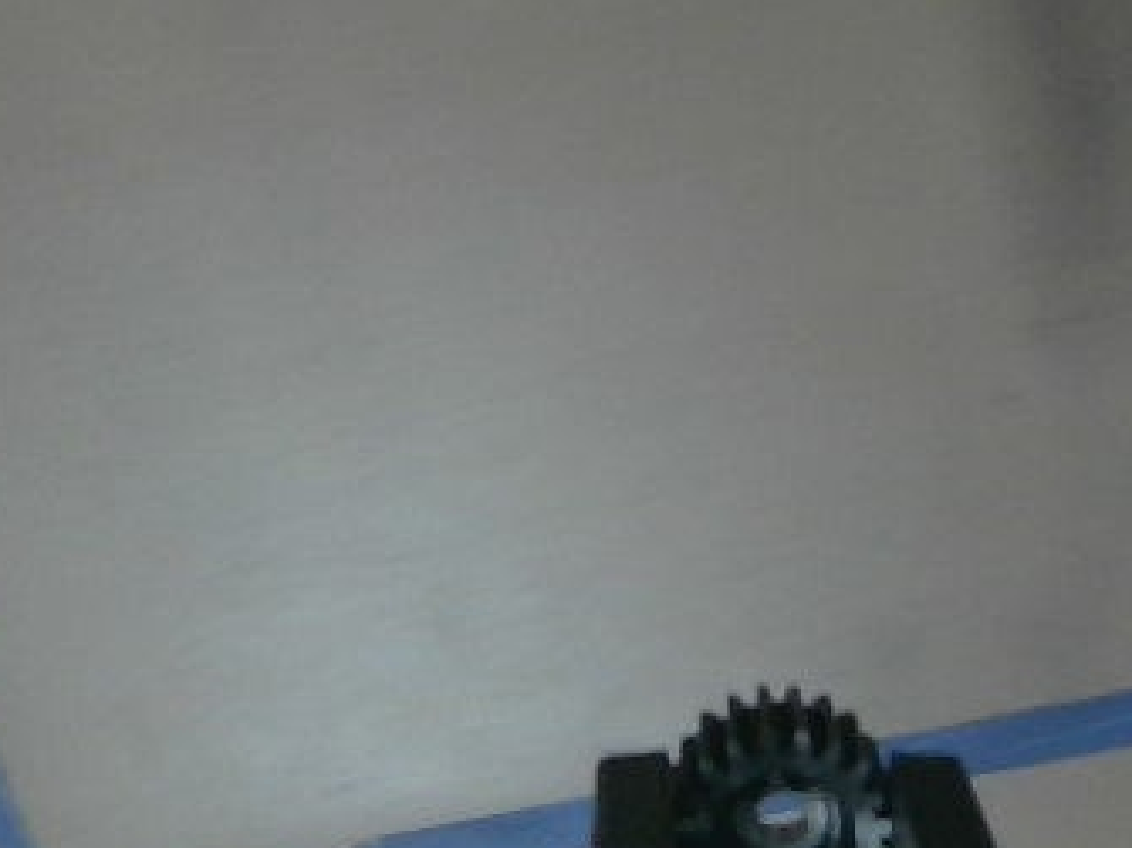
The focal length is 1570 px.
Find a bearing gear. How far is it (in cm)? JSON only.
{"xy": [785, 832], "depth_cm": 14.4}
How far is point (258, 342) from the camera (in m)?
0.270
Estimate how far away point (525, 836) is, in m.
0.281
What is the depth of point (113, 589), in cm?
28.2
